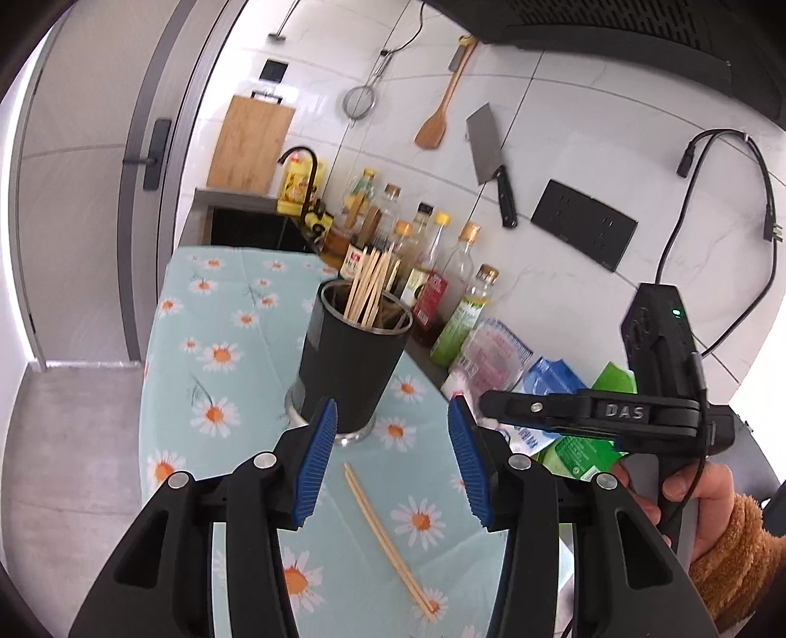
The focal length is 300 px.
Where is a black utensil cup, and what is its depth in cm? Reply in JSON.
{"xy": [348, 362], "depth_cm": 28.4}
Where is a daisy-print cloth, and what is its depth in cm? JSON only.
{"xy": [233, 315], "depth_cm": 45.7}
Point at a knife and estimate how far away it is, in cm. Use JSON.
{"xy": [481, 125], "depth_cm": 51.2}
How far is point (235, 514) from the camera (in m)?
0.054
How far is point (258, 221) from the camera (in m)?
1.007
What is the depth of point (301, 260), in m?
0.740
